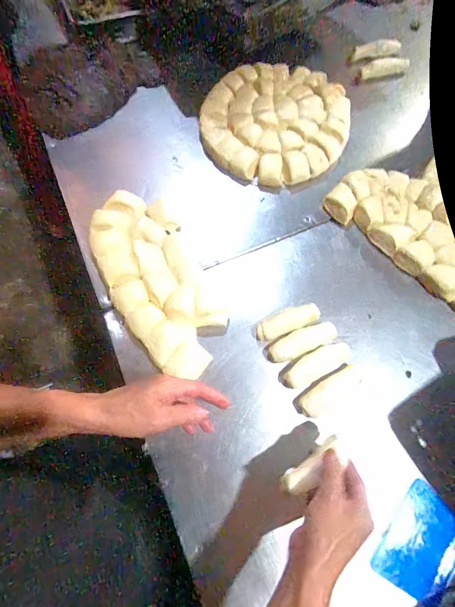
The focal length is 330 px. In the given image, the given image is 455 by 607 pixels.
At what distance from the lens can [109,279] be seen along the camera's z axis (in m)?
0.530

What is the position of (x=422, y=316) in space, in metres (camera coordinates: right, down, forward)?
(0.324, 0.021, 0.544)

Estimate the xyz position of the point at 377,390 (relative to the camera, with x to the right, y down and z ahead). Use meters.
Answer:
(0.226, 0.131, 0.496)

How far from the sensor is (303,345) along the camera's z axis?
0.505 metres

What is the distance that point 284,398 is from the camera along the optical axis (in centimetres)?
48.8

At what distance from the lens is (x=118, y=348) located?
52.3 cm

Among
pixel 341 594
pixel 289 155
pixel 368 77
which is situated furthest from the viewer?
pixel 368 77

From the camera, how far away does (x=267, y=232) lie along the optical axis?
24.12 inches

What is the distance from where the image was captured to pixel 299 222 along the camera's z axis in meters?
0.618

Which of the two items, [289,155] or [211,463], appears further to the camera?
[289,155]

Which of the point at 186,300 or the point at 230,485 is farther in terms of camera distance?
the point at 186,300

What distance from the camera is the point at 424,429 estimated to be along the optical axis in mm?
472

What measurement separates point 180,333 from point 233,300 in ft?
0.338

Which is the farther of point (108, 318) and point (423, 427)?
point (108, 318)

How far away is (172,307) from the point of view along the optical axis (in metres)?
0.521

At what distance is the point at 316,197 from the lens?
633 millimetres

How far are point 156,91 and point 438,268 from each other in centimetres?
71.4

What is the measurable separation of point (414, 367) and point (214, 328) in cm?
32.0

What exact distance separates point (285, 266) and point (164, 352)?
10.07 inches

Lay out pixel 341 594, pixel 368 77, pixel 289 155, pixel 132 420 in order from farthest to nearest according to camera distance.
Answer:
pixel 368 77, pixel 289 155, pixel 341 594, pixel 132 420

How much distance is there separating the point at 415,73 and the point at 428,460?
2.672 feet

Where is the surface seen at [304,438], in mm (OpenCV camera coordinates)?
(109, 191, 463)

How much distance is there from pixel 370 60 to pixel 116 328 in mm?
842
